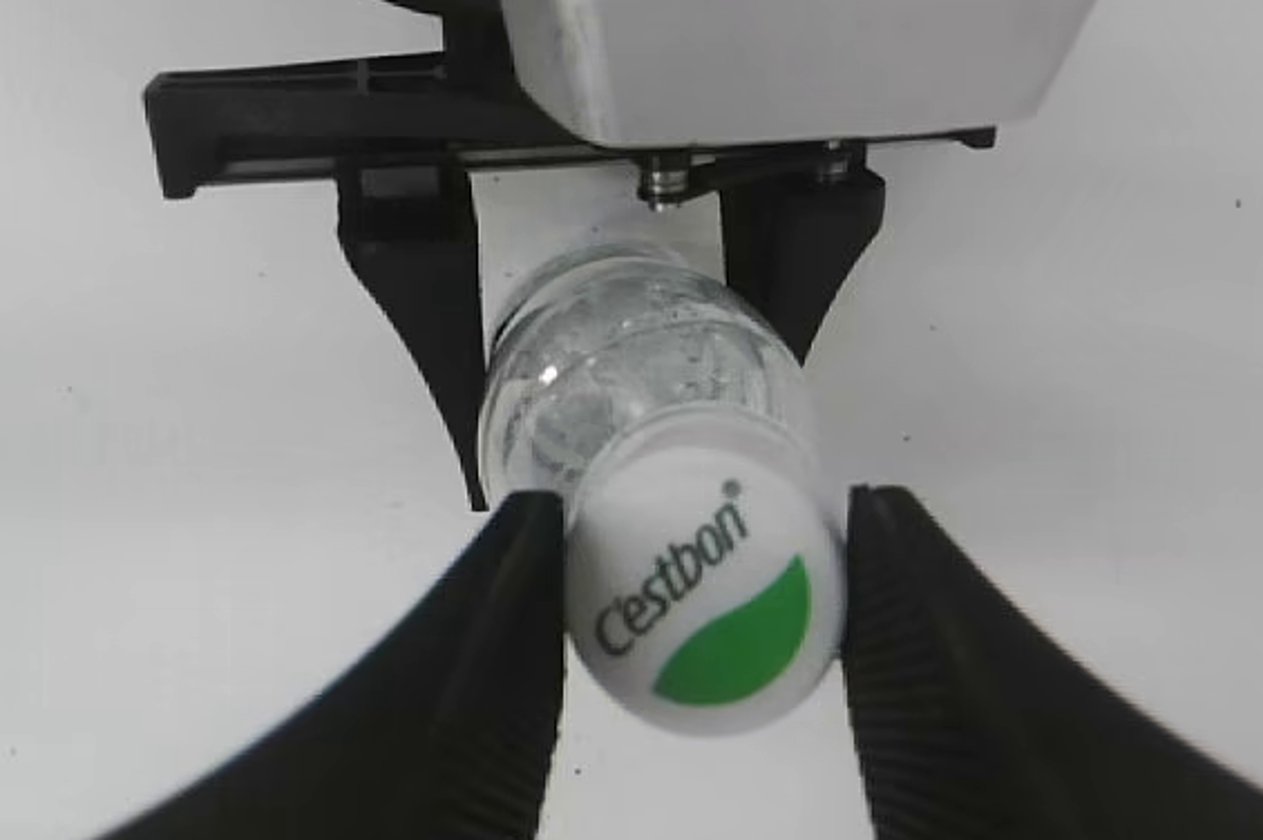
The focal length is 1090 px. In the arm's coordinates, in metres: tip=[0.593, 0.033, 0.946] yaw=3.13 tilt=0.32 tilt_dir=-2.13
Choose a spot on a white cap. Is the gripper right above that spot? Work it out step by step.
White cap: pixel (709, 617)
Spot straight below the gripper: (710, 575)
Offset right in the image ≈ -0.001 m
Offset up in the image ≈ -0.003 m
Image right, in the arm's axes = (cos(yaw), sin(yaw)) = (cos(3.13), sin(3.13)) = (-1.000, 0.012)
Image up, in the arm's axes = (-sin(yaw), cos(yaw)) = (-0.012, -1.000)
Move = offset right · image right + offset up · image up = -0.001 · (-1.000, 0.012) + (-0.003) · (-0.012, -1.000) = (0.001, 0.003) m
Target = tip + move = (0.593, 0.033) + (0.001, 0.003) = (0.594, 0.036) m
Length of the move = √(0.001² + 0.003²) = 0.003 m
Lined up (within 0.02 m)? 0.003 < 0.02, so yes
